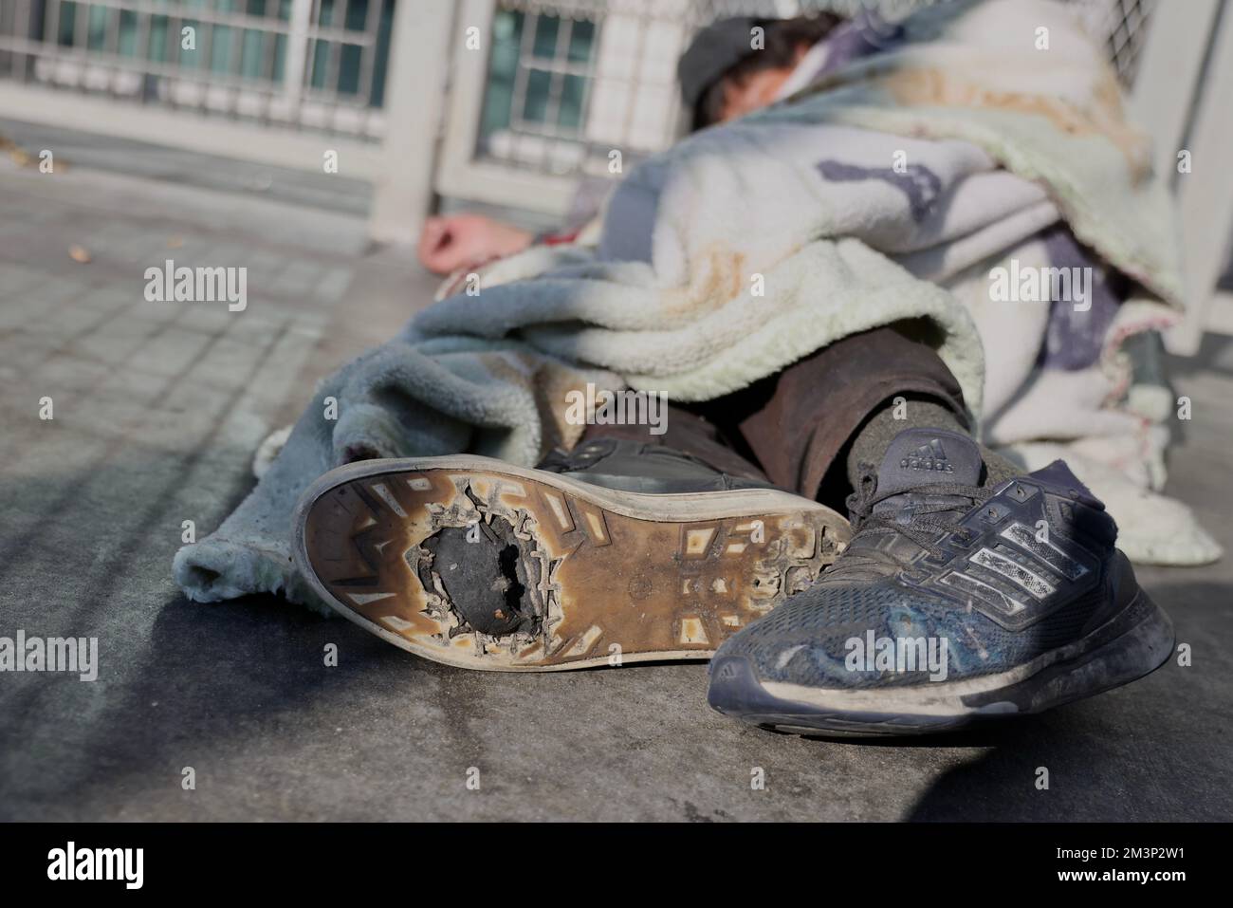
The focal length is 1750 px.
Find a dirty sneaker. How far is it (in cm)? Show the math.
Location: (559, 553)
Edge pixels: (297, 553), (835, 553)
Size in pixels = 835 - 297 = 538 px
True size: about 27.9 cm
Depth = focal length * true size / size in pixels = 1750 * 27.9 / 538 = 90.8 cm
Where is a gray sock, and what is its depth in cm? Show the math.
Location: (916, 418)
Edge pixels: (857, 431), (1022, 472)
Size in pixels = sqrt((1022 - 857)^2 + (472 - 431)^2) = 170 px
True size: about 9.5 cm
Depth = focal length * true size / size in pixels = 1750 * 9.5 / 170 = 97.8 cm
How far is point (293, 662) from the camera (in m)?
0.905
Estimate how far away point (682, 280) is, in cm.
110.5
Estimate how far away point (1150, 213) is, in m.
1.296
